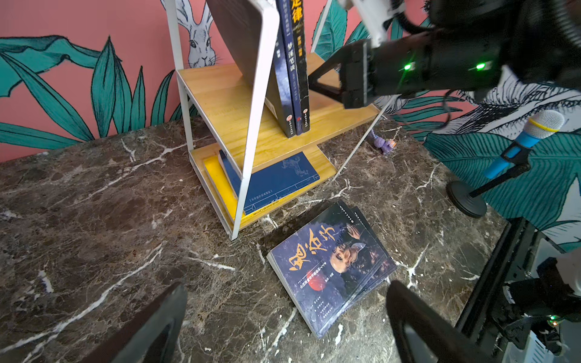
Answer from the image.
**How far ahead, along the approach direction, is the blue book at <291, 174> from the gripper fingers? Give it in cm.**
33.3 centimeters

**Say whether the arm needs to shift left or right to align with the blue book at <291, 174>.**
right

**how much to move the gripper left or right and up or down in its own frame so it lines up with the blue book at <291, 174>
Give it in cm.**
right by 1.3 centimeters, down by 10.8 centimeters

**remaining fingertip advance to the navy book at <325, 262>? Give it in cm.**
21.5 centimeters

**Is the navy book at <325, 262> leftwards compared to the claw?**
no

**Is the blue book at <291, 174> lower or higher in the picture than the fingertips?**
higher

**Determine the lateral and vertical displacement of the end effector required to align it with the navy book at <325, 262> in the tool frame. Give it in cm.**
right by 7.7 centimeters, down by 22.6 centimeters

